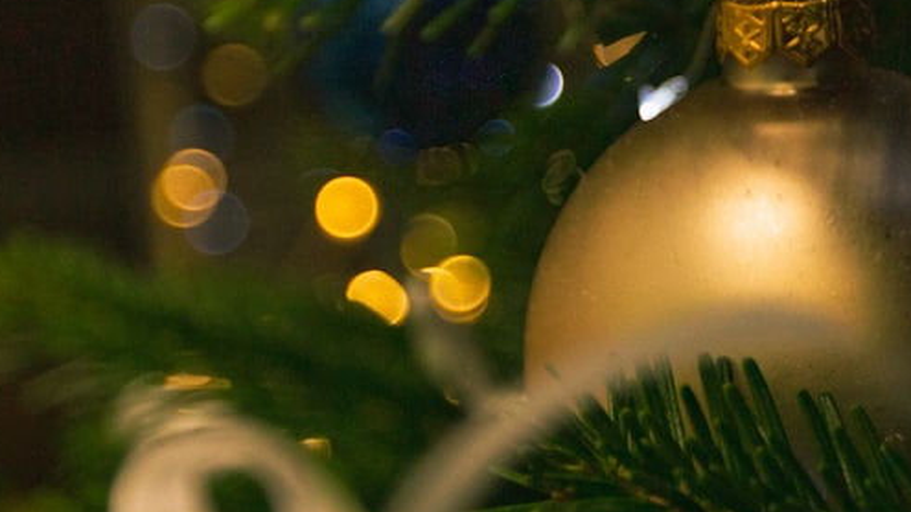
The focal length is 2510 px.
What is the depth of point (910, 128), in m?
0.284
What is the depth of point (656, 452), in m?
0.242
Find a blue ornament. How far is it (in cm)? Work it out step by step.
Position in the image: (422, 50)
Endpoints: (313, 56), (536, 46)
Apparent size = √((536 - 313)² + (56 - 46)²) = 223 px
True size ≈ 4.9 cm
Depth = focal length × true size / apparent size = 2510 × 4.9 / 223 = 55.2 cm
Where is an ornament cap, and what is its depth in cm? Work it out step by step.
Position in the image: (794, 34)
Endpoints: (716, 46), (873, 21)
Apparent size = √((873 - 716)² + (46 - 21)²) = 159 px
True size ≈ 1.8 cm
Depth = focal length × true size / apparent size = 2510 × 1.8 / 159 = 28.4 cm
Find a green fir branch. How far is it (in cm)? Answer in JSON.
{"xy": [201, 337], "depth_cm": 28.0}
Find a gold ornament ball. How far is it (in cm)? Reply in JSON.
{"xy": [829, 242], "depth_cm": 27.6}
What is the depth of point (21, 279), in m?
0.286
